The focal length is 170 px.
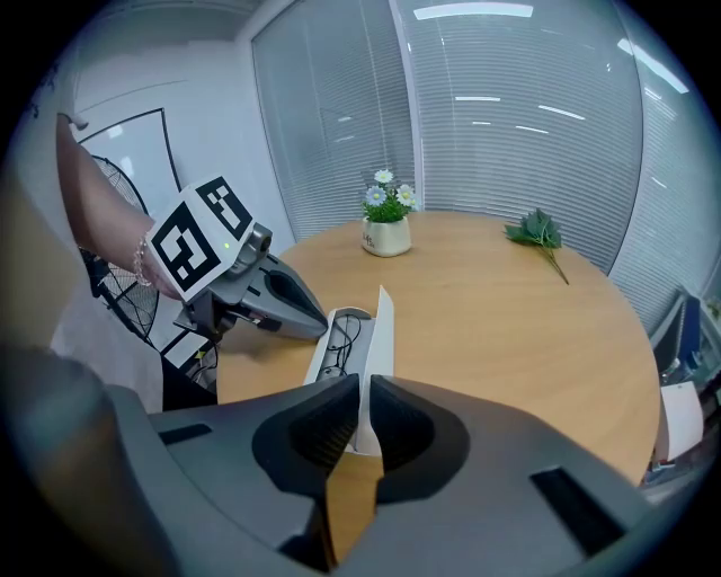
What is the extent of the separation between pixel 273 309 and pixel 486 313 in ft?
0.917

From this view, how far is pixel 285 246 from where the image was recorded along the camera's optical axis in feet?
5.150

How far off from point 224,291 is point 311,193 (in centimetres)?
131.8

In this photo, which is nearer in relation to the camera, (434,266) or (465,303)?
(465,303)

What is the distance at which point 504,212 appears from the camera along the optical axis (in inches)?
25.00

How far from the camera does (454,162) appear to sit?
0.636m

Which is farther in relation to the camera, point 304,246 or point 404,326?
point 304,246

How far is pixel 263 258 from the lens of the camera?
0.594 feet

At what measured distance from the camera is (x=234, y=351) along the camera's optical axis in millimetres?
223

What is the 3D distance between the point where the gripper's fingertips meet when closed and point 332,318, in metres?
0.127

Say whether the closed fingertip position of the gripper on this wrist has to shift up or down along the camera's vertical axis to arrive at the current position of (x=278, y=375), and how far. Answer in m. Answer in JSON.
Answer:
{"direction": "down", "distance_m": 0.052}

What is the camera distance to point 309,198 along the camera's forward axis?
121.2cm

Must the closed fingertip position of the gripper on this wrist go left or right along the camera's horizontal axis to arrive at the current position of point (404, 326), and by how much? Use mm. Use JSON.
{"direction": "right", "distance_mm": 65}

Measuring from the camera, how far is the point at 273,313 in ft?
0.513

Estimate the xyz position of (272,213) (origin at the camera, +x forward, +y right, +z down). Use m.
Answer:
(1.382, -0.837, -0.714)

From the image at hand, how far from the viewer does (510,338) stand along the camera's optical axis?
0.177 m

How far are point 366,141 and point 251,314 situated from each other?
1.072 metres

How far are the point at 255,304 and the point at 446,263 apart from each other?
0.357 metres

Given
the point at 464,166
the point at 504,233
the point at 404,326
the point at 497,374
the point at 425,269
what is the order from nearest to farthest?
the point at 497,374, the point at 404,326, the point at 425,269, the point at 504,233, the point at 464,166

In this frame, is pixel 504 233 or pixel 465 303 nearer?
pixel 465 303

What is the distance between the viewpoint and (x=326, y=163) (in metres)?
0.972

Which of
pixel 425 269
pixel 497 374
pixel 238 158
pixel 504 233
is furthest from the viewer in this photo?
pixel 238 158

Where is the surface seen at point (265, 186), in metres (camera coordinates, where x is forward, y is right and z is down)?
(1.263, -0.875, -0.938)

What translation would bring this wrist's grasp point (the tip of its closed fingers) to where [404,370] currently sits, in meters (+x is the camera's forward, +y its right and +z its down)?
(0.068, 0.054, 0.035)

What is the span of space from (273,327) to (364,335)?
0.109m

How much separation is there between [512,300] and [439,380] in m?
0.199

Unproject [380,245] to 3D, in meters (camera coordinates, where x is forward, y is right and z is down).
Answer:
(0.386, 0.041, -0.106)
